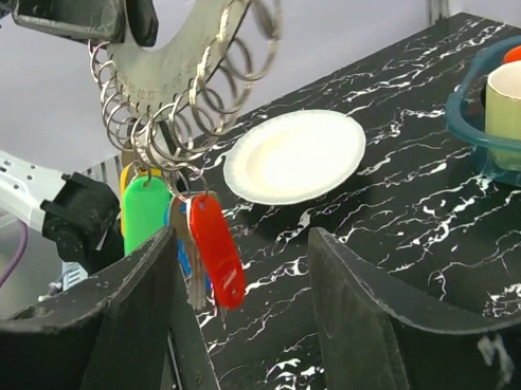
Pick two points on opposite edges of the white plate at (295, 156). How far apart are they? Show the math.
Physical span ≈ 20.2 cm
Edges: (225, 176), (364, 138)
Apparent span = √((364 − 225)² + (176 − 138)²) = 144 px
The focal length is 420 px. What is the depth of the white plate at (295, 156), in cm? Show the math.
Distance = focal length × physical span ÷ apparent span = 420 × 20.2 ÷ 144 = 58.9 cm
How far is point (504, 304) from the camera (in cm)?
38.8
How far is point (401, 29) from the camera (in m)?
0.883
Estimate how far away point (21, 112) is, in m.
0.726
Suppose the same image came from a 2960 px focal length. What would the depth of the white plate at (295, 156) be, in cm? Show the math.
Distance = focal length × physical span ÷ apparent span = 2960 × 20.2 ÷ 144 = 415.2 cm
